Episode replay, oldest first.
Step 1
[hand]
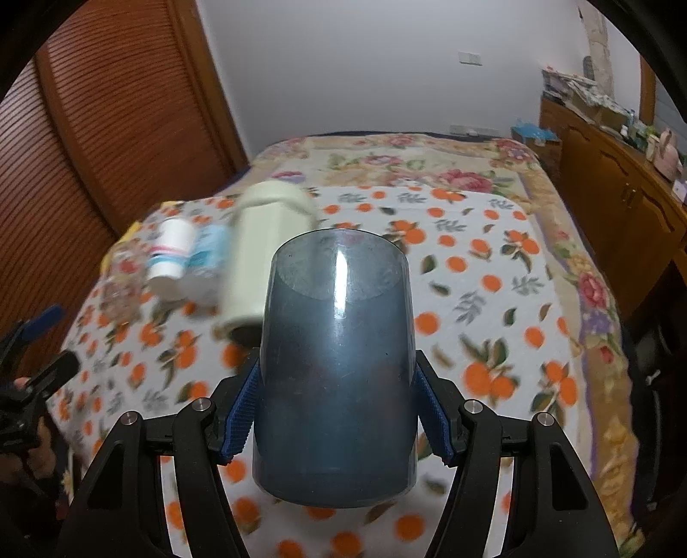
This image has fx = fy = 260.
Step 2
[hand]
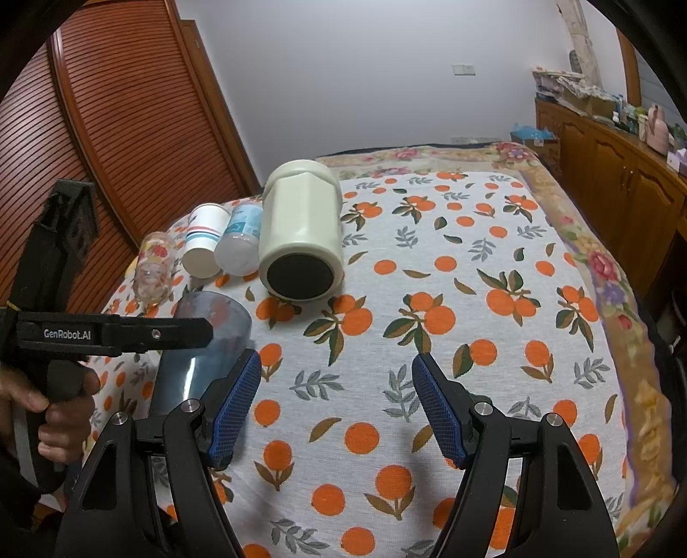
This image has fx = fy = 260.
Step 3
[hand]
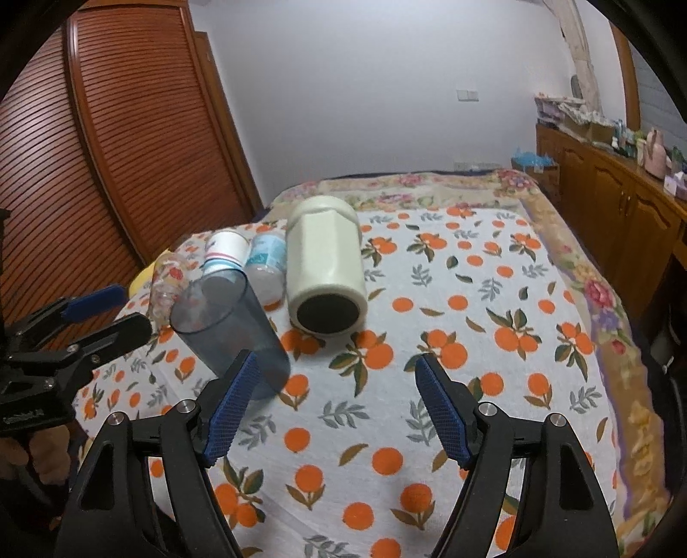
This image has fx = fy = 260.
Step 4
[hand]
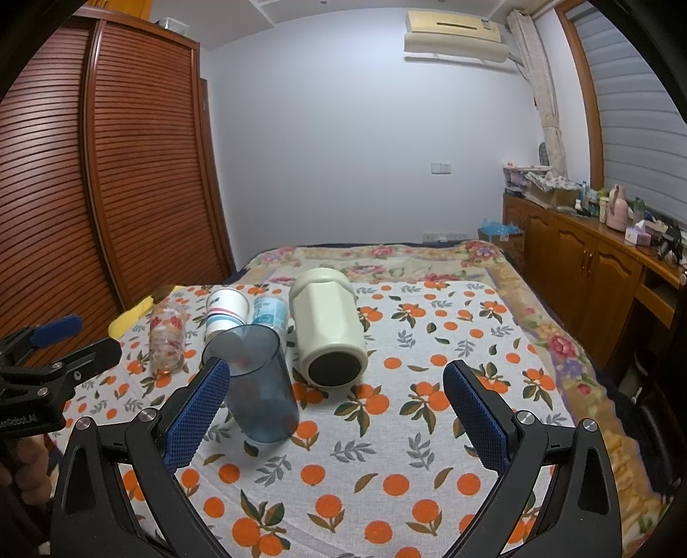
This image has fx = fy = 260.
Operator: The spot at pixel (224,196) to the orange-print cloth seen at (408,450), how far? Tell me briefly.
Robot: Looks like 261.1 cm.
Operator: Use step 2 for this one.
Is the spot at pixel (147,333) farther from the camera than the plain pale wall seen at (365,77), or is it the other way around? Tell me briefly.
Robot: the plain pale wall seen at (365,77)
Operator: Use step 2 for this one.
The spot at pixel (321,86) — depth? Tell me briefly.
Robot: 168.0 cm.
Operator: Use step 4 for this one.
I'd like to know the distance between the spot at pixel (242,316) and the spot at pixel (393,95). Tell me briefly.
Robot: approx 220.2 cm
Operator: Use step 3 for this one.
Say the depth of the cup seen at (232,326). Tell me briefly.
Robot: About 15.9 cm.
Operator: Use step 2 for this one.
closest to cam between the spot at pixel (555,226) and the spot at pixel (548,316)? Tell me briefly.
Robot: Closer: the spot at pixel (548,316)
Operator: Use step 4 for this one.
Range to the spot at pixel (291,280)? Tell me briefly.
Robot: The spot at pixel (291,280) sits about 117.9 cm away.
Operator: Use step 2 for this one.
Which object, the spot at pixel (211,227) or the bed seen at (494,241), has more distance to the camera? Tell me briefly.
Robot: I think the spot at pixel (211,227).
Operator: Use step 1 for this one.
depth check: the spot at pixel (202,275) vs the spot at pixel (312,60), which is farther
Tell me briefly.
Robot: It's the spot at pixel (312,60).
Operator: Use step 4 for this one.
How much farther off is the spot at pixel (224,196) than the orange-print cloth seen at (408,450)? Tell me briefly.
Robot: The spot at pixel (224,196) sits 211.7 cm further back.
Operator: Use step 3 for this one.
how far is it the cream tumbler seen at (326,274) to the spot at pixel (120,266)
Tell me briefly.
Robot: It's about 91.7 cm.
